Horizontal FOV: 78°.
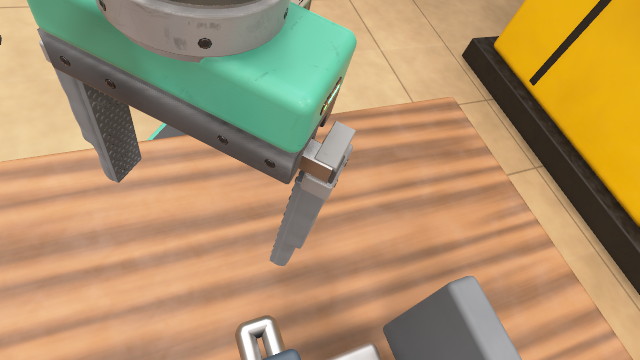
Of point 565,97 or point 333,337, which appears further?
point 565,97

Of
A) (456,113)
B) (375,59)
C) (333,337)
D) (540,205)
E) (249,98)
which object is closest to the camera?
(249,98)

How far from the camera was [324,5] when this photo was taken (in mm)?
2298

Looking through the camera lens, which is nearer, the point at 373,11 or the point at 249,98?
the point at 249,98

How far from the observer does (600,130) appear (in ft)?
5.792

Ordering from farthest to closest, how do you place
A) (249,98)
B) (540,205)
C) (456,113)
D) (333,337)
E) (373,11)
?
(373,11) > (540,205) > (456,113) > (333,337) > (249,98)

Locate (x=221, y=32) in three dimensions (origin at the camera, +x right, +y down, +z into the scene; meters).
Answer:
(-0.029, -0.043, 0.117)

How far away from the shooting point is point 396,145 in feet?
2.188

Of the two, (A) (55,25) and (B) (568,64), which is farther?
(B) (568,64)

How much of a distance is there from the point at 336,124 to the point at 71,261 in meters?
0.423

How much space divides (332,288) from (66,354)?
296 mm

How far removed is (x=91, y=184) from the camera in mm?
510

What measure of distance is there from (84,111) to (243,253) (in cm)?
32.8

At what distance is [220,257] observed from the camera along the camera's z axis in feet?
1.631

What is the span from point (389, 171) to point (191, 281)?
33.6 centimetres

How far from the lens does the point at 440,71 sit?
221.0 cm

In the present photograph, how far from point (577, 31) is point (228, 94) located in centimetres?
211.0

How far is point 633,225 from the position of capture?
1718 millimetres

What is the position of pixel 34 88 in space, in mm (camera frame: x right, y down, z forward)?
(-1119, -359, 1562)

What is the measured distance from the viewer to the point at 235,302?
0.472 m

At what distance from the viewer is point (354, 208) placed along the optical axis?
58.1cm

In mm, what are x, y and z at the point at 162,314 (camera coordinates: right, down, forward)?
(-177, 151, 447)

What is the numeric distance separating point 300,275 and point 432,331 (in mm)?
197
